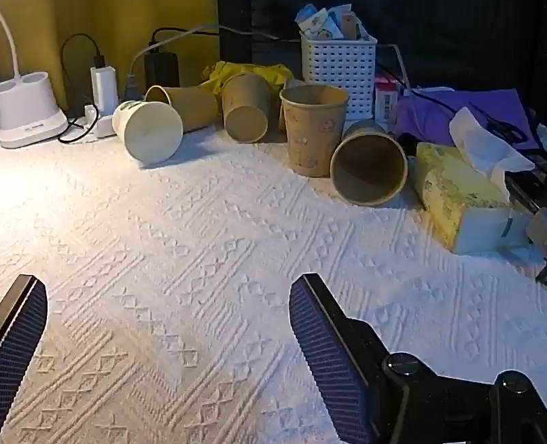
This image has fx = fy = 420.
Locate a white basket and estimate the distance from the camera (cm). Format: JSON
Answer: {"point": [338, 74], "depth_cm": 58.4}
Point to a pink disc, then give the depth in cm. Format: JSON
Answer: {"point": null, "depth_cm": null}
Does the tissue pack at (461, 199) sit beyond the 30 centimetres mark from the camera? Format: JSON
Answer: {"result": true}
